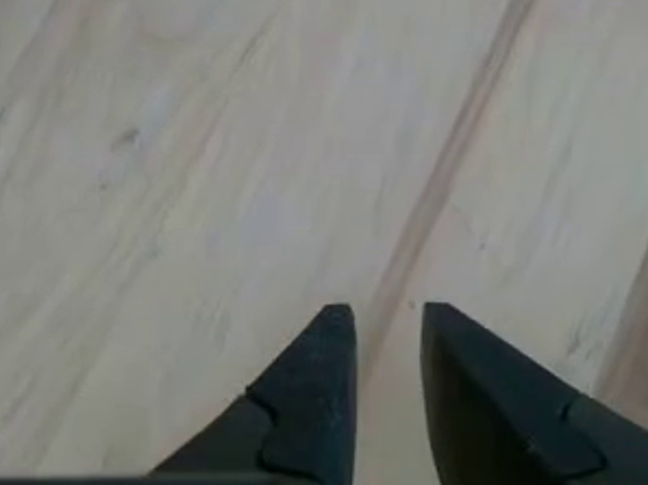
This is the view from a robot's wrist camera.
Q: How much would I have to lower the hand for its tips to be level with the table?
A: 3.5 cm.
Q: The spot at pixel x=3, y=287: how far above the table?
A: 0.0 cm.
